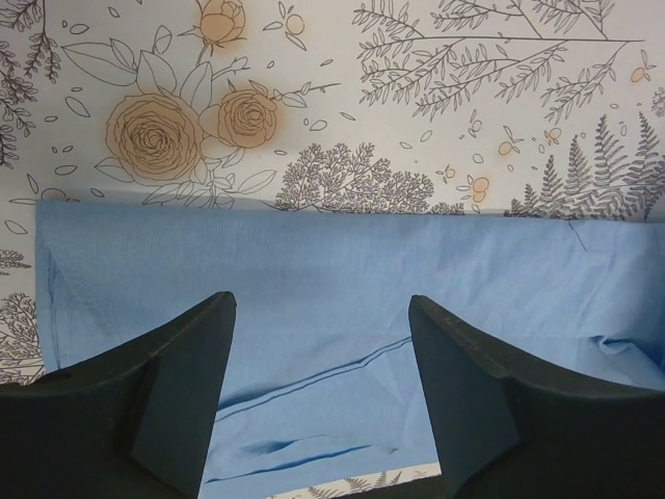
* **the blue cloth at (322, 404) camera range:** 28.2 centimetres
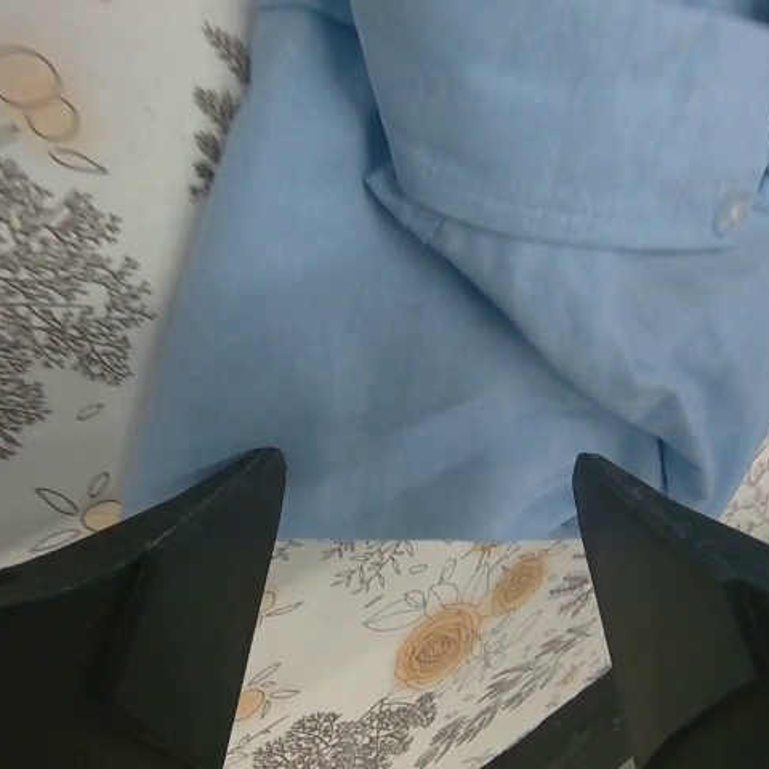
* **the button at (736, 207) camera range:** 15.1 centimetres
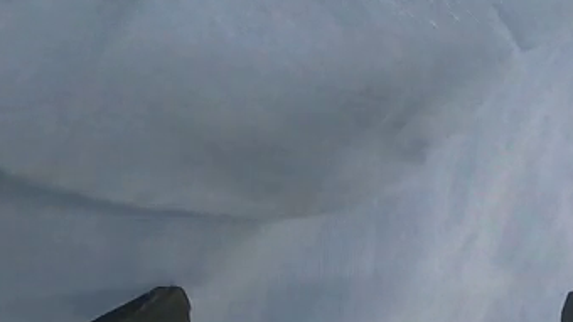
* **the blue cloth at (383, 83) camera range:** 18.6 centimetres
